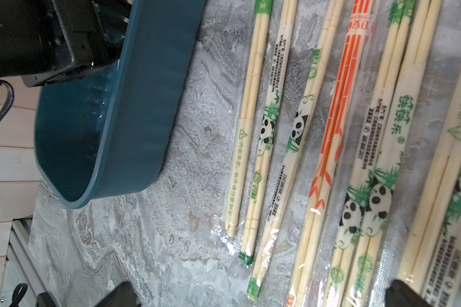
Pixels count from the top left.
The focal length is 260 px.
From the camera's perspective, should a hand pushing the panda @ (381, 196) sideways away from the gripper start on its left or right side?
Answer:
left
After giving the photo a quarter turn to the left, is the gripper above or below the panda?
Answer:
below
